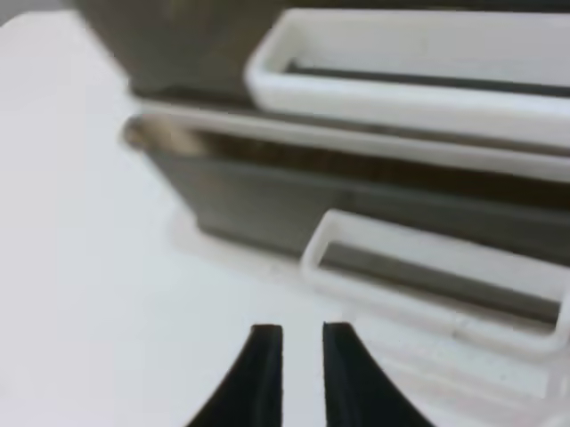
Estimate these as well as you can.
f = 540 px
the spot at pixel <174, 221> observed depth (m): 0.338
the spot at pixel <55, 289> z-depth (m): 0.333
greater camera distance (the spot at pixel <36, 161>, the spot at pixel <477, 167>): spot at pixel <36, 161>
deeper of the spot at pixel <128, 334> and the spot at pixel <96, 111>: spot at pixel <96, 111>
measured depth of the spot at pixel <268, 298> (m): 0.289
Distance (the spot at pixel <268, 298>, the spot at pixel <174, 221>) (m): 0.088
